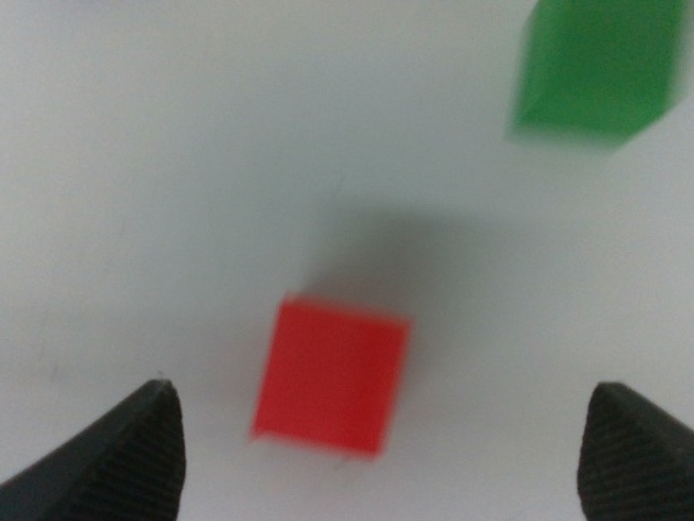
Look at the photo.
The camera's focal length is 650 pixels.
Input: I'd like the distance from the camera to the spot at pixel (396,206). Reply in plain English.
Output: The distance between the lens and the spot at pixel (396,206) is 29.1 centimetres.
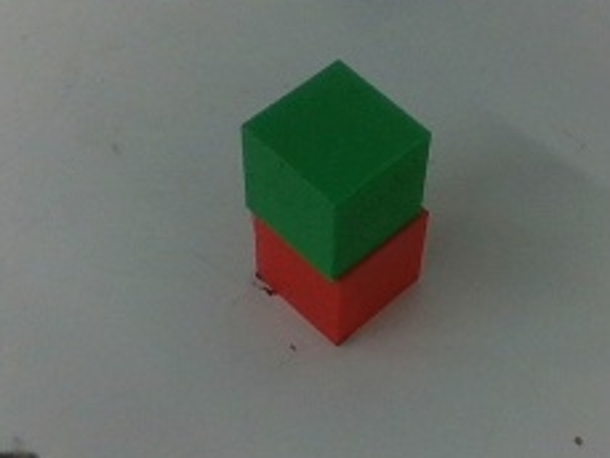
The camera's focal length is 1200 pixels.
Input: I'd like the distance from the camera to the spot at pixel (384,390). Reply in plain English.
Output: The distance between the lens and the spot at pixel (384,390) is 48.8 centimetres.
